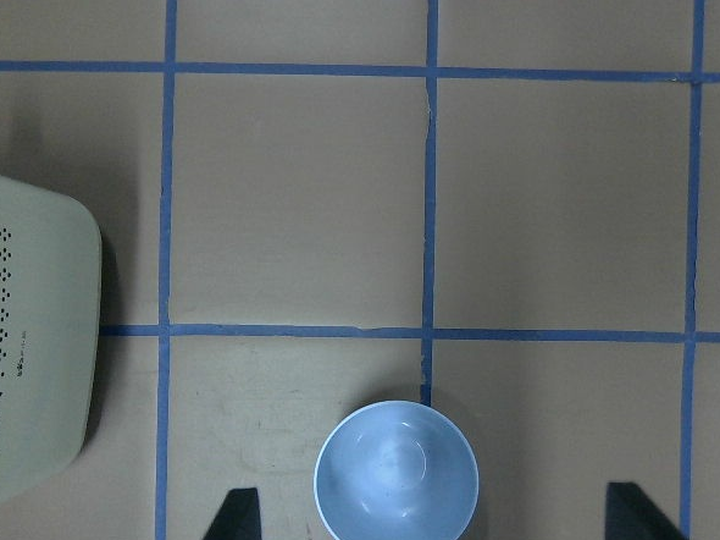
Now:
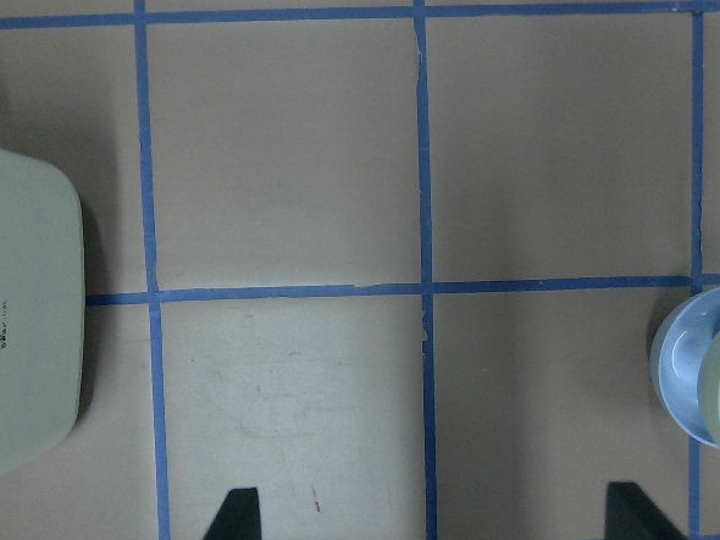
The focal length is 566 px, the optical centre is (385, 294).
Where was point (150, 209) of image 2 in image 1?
[167, 246]
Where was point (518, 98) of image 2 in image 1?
[521, 156]
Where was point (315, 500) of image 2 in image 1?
[309, 537]
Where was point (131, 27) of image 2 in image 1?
[160, 75]
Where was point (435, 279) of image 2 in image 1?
[435, 325]
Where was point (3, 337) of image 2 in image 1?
[20, 366]
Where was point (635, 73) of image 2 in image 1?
[634, 137]
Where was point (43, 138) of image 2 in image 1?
[70, 175]
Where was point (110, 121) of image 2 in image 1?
[134, 161]
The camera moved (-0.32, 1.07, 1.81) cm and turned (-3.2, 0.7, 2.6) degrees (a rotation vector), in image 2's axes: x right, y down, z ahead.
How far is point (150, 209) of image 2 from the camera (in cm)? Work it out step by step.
In image 1: (167, 246)
Lens distortion: small
Without the rotation = (167, 246) rotated by (3.2, -0.7, -2.6) degrees = (155, 224)
Parallax in y = 224 - 209 = 15 px
Pixels from centre = 224 - 294 = -70 px
Depth = (focal length * move down - pixels from centre * move ahead) / parallax = (566 * 1.07 - (-70) * 1.81) / 15 = (605.62 - (-126.7)) / 15 = 732.32 / 15 = 48.8 cm
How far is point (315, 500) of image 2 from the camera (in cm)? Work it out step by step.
In image 1: (309, 537)
Lens distortion: small
Without the rotation = (309, 537) rotated by (3.2, -0.7, -2.6) degrees = (314, 504)
Parallax in y = 504 - 500 = 4 px, too small to triangulate
Depth ≈ 51.1 cm
